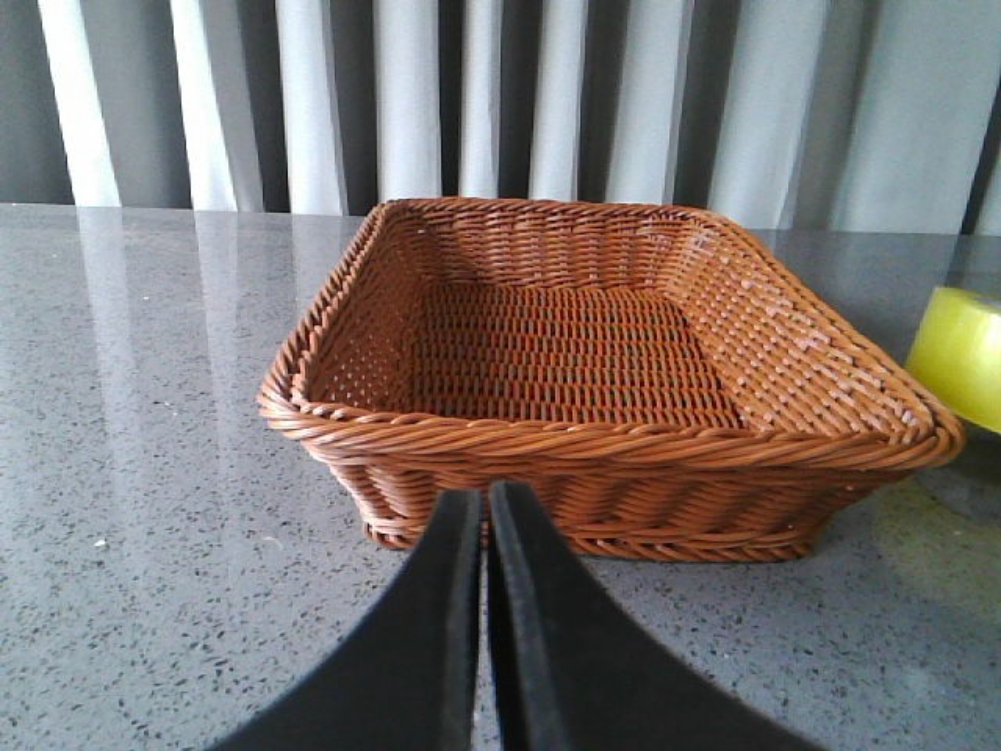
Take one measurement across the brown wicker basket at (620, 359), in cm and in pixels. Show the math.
Actual span ~ 24.1 cm
Opposite edges: (274, 364), (932, 395)
Span in pixels = sqrt((932 - 274)**2 + (395 - 364)**2) = 659 px
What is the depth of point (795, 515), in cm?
27.7
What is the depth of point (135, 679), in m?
0.237
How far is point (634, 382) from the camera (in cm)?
41.8
